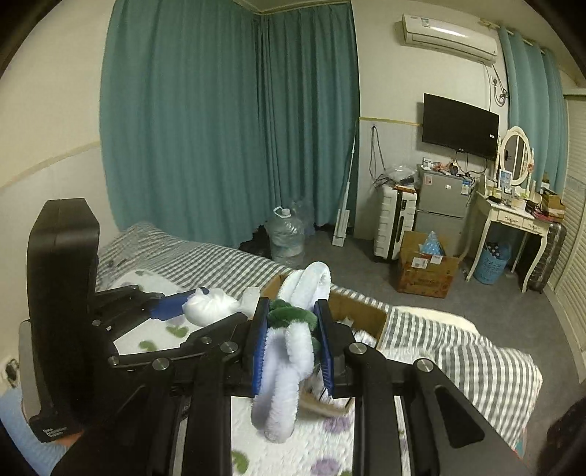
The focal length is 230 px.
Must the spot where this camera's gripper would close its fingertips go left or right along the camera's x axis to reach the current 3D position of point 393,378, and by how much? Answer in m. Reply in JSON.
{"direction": "right", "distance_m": 0.033}

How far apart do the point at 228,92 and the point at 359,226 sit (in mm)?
1628

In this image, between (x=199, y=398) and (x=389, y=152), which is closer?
(x=199, y=398)

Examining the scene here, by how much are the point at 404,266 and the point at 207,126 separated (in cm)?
159.5

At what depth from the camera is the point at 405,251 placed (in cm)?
143.3

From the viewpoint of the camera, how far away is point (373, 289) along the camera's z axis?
4.871ft

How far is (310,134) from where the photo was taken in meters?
1.883

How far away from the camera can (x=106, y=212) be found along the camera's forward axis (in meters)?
0.775

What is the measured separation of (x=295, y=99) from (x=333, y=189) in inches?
36.88

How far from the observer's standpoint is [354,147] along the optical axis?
1.787 metres

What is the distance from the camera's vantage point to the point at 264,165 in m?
2.075

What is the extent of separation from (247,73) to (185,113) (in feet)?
2.734

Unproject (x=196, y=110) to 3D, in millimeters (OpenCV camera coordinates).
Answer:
(-622, -874, 1174)

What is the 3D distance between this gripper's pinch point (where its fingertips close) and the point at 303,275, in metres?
0.022

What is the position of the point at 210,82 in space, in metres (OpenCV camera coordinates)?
(-0.572, -1.137, 1.187)

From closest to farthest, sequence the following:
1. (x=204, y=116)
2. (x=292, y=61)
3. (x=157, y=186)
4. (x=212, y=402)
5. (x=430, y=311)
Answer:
(x=212, y=402) < (x=430, y=311) < (x=157, y=186) < (x=204, y=116) < (x=292, y=61)

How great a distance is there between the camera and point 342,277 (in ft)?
5.375

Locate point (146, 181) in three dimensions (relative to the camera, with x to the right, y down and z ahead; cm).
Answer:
(-79.8, -35.5, 101.4)

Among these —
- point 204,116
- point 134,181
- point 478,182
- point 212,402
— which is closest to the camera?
point 212,402

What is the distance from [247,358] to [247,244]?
2.000 m

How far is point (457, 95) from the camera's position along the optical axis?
1131mm

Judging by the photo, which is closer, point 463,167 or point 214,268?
point 214,268

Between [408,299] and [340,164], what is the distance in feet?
4.189

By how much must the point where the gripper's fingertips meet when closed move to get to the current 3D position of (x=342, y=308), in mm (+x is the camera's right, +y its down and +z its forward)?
(88, 75, 255)

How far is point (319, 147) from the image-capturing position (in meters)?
1.874

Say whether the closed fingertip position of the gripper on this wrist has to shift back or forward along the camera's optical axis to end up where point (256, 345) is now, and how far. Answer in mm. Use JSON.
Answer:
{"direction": "back", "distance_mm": 53}

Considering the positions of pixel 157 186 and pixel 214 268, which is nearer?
pixel 214 268
